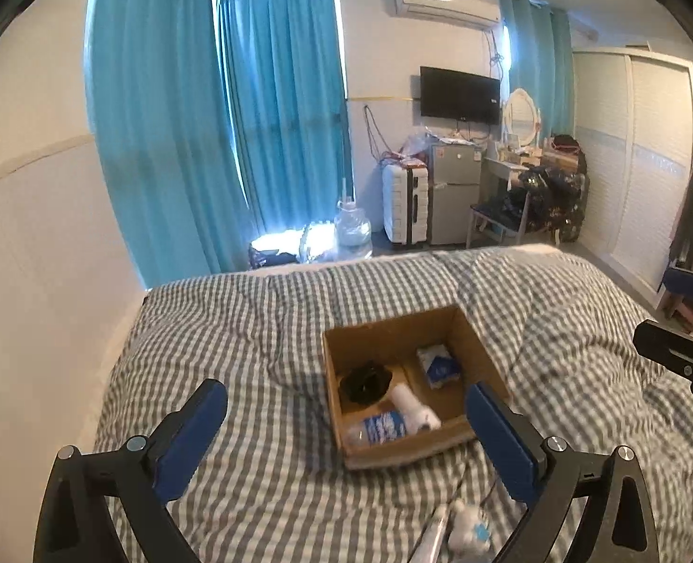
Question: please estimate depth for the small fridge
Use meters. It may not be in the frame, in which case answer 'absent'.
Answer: 1.986 m.

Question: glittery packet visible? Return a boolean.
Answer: False

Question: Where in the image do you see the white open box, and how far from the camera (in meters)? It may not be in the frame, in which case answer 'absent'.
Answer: absent

